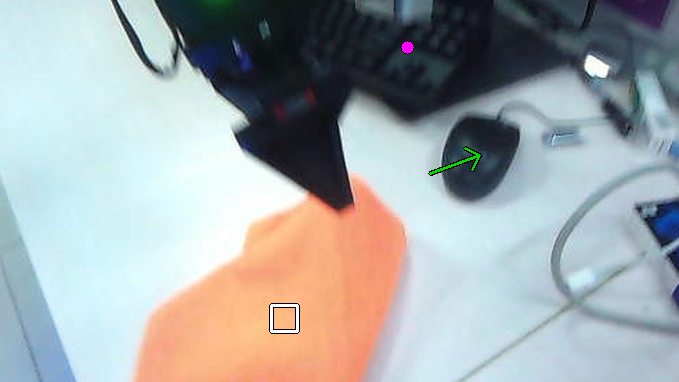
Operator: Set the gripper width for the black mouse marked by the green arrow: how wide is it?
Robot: 0.060 m
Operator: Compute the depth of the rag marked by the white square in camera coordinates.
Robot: 0.491 m
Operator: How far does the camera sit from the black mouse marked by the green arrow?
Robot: 0.560 m
